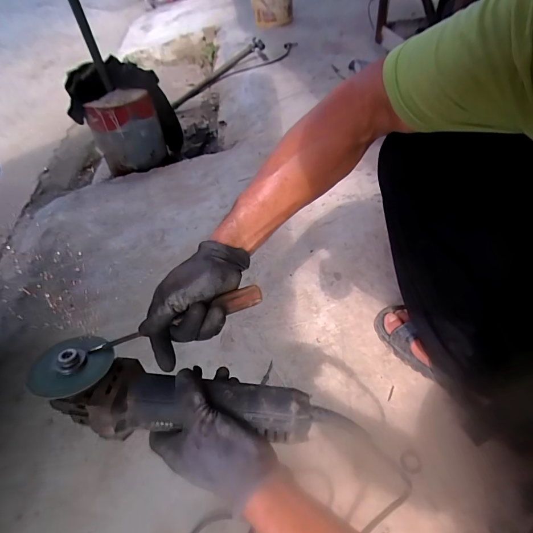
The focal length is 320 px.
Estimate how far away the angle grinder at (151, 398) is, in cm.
34.0
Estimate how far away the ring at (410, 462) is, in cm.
50.2
